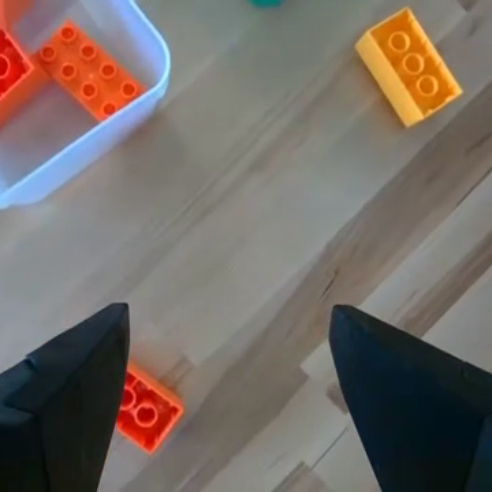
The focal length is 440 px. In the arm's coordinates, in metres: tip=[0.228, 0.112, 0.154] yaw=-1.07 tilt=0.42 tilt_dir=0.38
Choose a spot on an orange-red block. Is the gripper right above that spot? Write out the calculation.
Orange-red block: pixel (149, 409)
Where the gripper would land: (198, 299)
Offset right in the image ≈ -0.030 m
Offset up in the image ≈ -0.062 m
Image right, in the arm's axes = (cos(yaw), sin(yaw)) = (cos(-1.07), sin(-1.07)) = (0.480, -0.877)
Image up, in the arm's axes = (-sin(yaw), cos(yaw)) = (0.877, 0.480)
Move = offset right × image right + offset up × image up = -0.030 × (0.480, -0.877) + (-0.062) × (0.877, 0.480) = (-0.069, -0.003) m
Target = tip + move = (0.228, 0.112) + (-0.069, -0.003) = (0.159, 0.109) m
Length of the move = √((-0.069)² + (-0.003)²) = 0.069 m
Lined up (within 0.02 m)? 0.069 ≥ 0.02, so no
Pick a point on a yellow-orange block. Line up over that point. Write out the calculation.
Yellow-orange block: pixel (412, 63)
Where the gripper would land: (198, 299)
Offset right in the image ≈ 0.133 m
Offset up in the image ≈ 0.147 m
Image right, in the arm's axes = (cos(yaw), sin(yaw)) = (cos(-1.07), sin(-1.07)) = (0.480, -0.877)
Image up, in the arm's axes = (-sin(yaw), cos(yaw)) = (0.877, 0.480)
Move = offset right × image right + offset up × image up = 0.133 × (0.480, -0.877) + 0.147 × (0.877, 0.480) = (0.193, -0.046) m
Target = tip + move = (0.228, 0.112) + (0.193, -0.046) = (0.421, 0.066) m
Length of the move = √(0.193² + (-0.046)²) = 0.198 m
Lined up before moving (within 0.02 m)? 0.198 ≥ 0.02, so no
